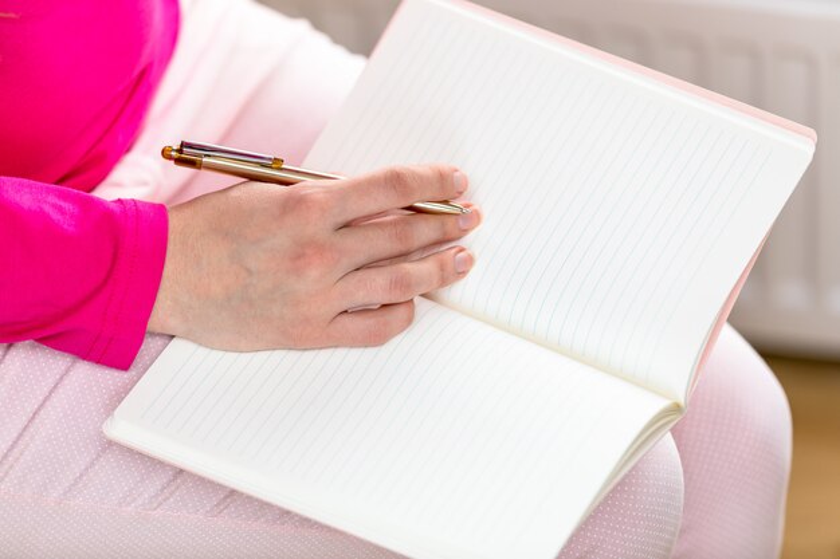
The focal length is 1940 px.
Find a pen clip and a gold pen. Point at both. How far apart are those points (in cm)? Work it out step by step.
Pen clip: pixel (228, 154), depth ≈ 84.4 cm
Gold pen: pixel (269, 170), depth ≈ 84.9 cm
Offset in the image plane ≈ 1.8 cm
Depth offset = 84.9 - 84.4 = 0.5 cm
Distance = √(offset in the image plane² + depth offset²) = √(1.8² + 0.5²) = 1.9 cm
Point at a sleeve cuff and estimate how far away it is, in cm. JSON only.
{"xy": [133, 283], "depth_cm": 82.5}
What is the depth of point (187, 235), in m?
0.833
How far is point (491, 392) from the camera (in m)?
0.802
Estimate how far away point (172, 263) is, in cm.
82.9
